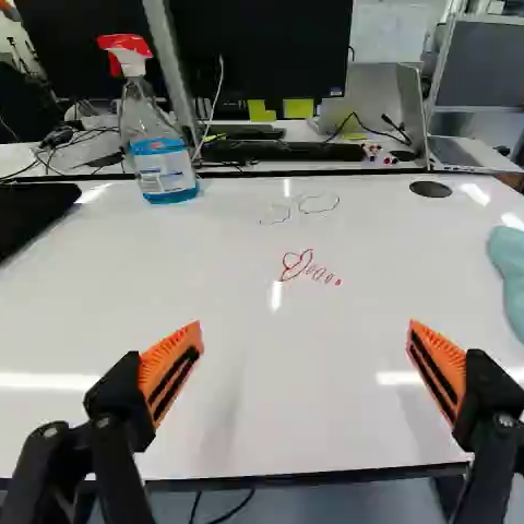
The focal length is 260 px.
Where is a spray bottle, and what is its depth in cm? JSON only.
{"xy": [154, 144], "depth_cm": 43.6}
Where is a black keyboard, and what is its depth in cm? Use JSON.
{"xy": [222, 150], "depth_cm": 69.5}
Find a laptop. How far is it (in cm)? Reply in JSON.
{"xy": [442, 153], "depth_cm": 71.9}
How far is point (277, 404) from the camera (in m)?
0.227
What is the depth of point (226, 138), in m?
0.855
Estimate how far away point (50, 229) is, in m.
0.449
